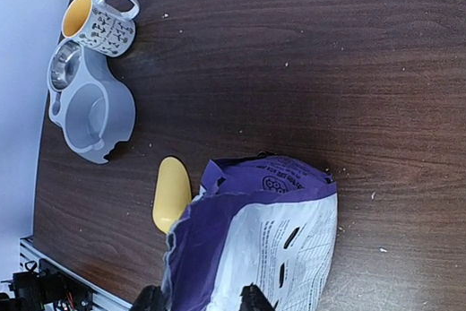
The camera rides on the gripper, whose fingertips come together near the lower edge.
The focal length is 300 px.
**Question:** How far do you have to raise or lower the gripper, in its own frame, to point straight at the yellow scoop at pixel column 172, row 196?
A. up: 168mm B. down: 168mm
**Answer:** B.

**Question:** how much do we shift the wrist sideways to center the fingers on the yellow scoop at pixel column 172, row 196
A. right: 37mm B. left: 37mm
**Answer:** B.

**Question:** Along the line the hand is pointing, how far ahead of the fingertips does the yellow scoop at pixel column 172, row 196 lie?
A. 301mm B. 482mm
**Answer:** A.

